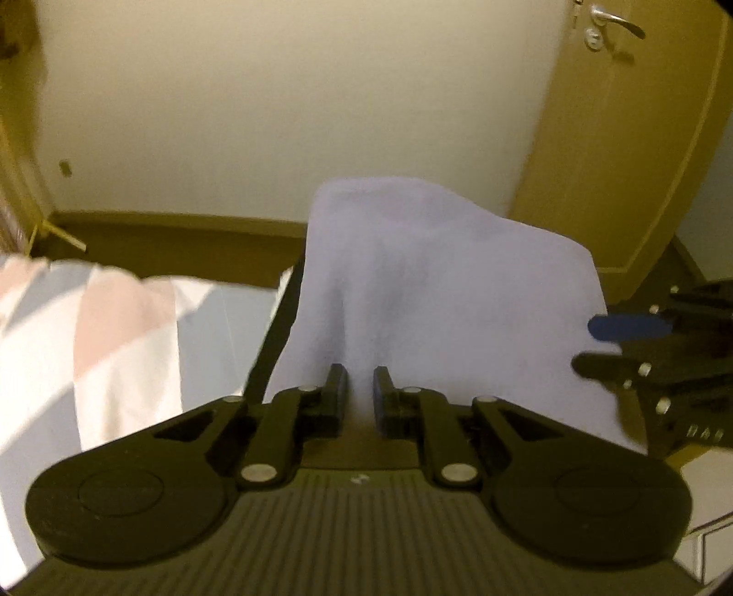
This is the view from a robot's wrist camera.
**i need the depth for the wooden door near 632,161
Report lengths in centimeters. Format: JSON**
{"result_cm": 71}

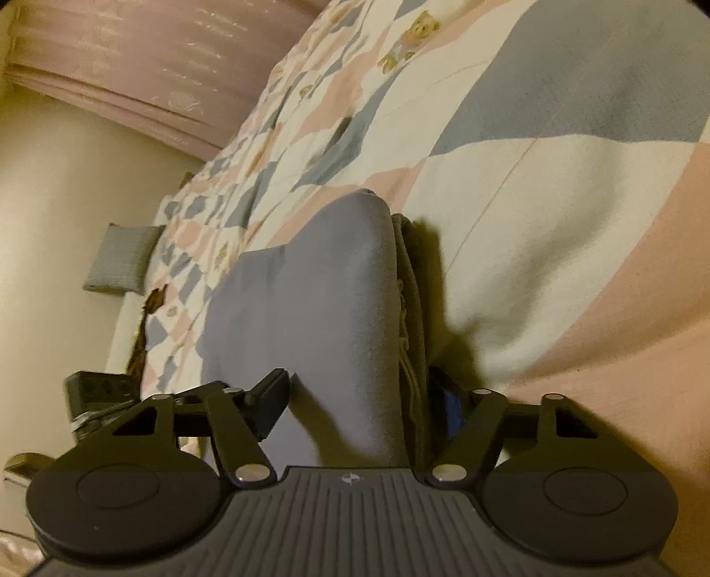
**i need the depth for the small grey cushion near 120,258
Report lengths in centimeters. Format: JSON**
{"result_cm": 146}

